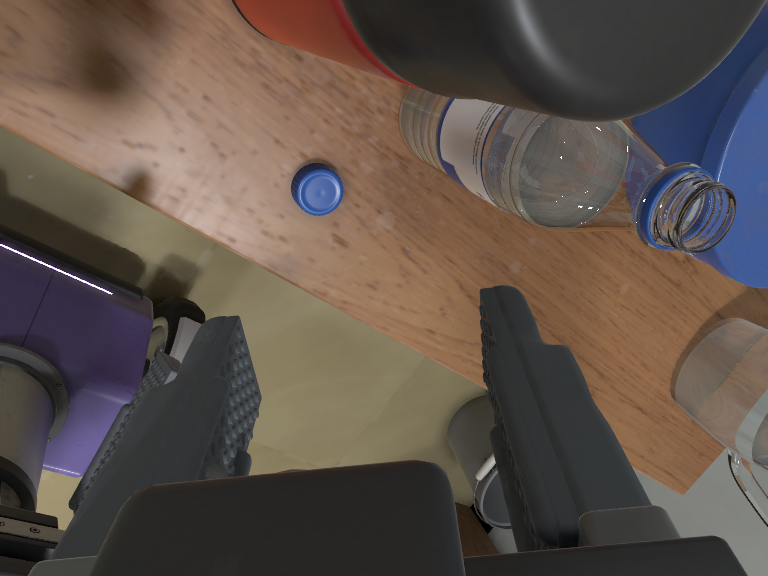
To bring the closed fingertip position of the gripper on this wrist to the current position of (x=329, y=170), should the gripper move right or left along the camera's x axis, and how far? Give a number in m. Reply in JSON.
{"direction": "left", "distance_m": 0.028}

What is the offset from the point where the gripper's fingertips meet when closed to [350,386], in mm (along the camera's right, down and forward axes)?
(-80, 233, 1313)

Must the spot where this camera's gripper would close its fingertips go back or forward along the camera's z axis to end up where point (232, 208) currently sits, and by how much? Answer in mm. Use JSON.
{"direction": "forward", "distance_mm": 199}

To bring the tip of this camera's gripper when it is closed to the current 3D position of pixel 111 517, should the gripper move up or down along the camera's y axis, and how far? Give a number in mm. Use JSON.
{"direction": "down", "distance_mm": 21}

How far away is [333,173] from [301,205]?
28 mm

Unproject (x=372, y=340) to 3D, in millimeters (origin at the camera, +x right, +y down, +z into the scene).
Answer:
(-28, 129, 1434)

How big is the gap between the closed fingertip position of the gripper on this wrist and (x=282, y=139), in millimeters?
226

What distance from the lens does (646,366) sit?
0.570 m

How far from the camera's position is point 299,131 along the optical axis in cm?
35.1

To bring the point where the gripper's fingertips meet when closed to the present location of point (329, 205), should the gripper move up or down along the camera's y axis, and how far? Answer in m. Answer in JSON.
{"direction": "up", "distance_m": 0.067}

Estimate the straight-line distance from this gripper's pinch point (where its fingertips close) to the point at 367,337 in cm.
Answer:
127.2

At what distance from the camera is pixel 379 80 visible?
35.6 centimetres

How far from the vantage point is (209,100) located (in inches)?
12.84

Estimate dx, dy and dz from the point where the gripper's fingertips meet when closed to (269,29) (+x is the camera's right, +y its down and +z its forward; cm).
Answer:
(-4.7, -13.4, 10.9)

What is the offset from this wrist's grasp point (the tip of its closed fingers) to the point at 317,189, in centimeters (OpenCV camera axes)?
(-3.6, -7.6, 20.0)

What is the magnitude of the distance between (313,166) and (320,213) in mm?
29

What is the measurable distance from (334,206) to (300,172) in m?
0.029

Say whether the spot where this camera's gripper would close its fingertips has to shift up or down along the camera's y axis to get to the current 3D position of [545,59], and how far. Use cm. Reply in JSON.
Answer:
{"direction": "up", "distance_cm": 5.3}

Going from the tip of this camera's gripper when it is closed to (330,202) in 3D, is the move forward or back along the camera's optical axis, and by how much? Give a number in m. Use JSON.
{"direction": "forward", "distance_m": 0.207}

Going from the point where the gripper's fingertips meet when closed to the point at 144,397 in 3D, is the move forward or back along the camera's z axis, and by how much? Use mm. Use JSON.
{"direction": "back", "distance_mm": 34}
